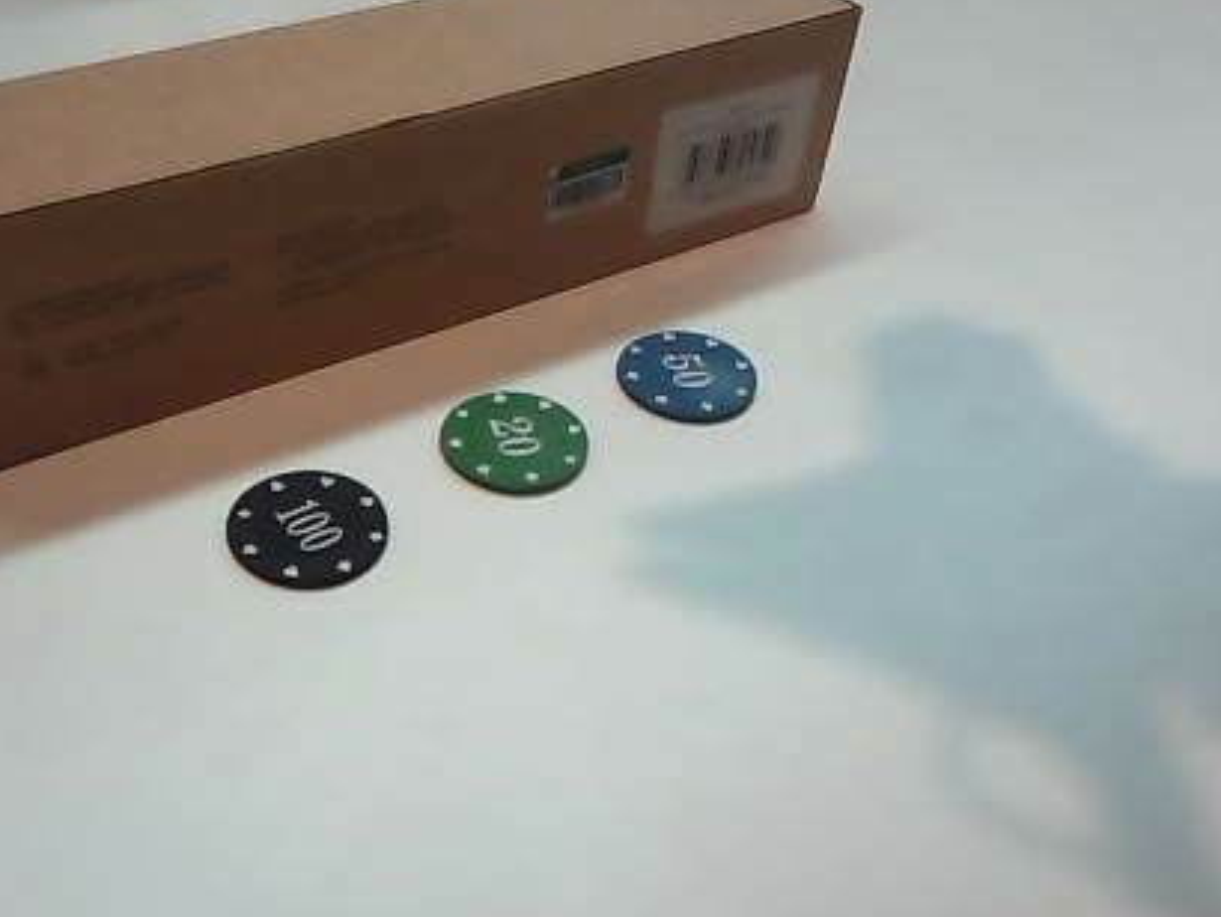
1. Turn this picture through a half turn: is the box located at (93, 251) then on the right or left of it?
Right.
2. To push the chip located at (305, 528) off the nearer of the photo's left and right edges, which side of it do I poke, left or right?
Right.
